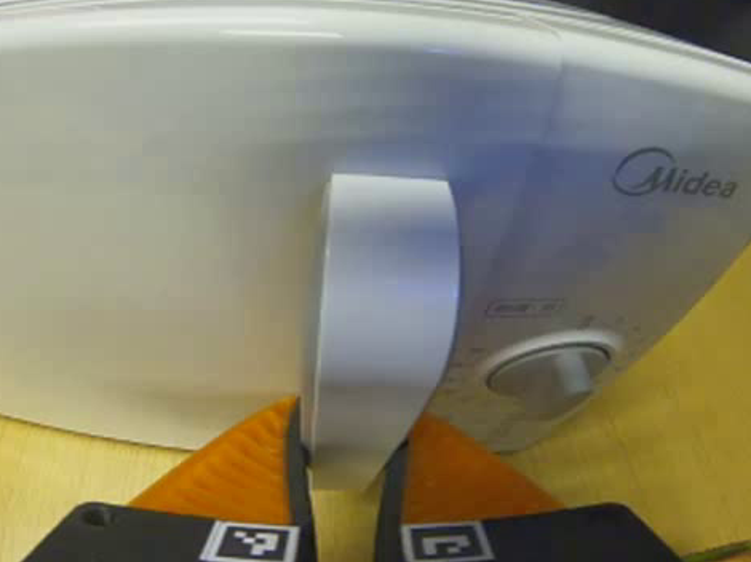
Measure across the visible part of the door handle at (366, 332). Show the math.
True size ≈ 2.4 cm
Opposite edges: (314, 326), (452, 342)
Apparent size = sqrt((452 - 314)^2 + (342 - 326)^2) = 139 px
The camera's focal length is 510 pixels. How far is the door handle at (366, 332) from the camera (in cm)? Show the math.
Distance from the camera = focal length * true size / apparent size = 510 * 2.4 / 139 = 8.8 cm
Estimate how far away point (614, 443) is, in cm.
24.5
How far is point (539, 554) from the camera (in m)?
0.073
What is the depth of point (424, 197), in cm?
9.6
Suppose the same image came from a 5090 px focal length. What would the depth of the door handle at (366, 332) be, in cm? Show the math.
Distance from the camera = focal length * true size / apparent size = 5090 * 2.4 / 139 = 87.9 cm
